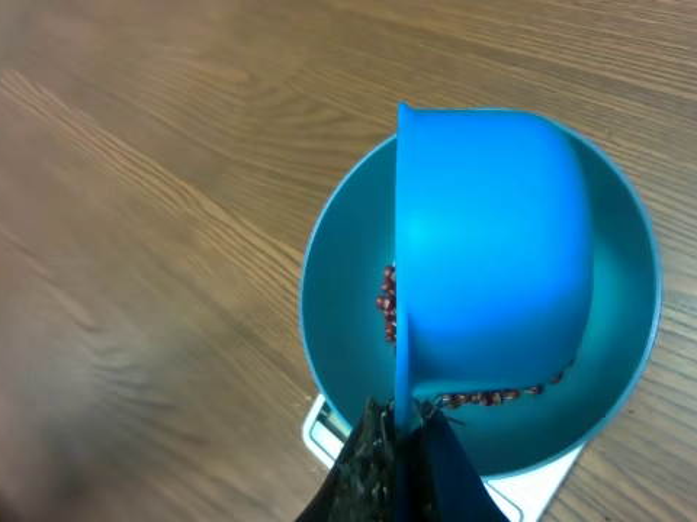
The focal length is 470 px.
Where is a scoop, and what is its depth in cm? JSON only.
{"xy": [492, 212], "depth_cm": 10.5}
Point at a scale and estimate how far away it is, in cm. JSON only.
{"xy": [524, 492], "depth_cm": 25.3}
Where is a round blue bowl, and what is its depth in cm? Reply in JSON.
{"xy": [517, 434], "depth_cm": 22.8}
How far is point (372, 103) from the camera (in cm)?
38.5
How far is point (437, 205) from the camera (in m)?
0.104
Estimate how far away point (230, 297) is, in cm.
39.4
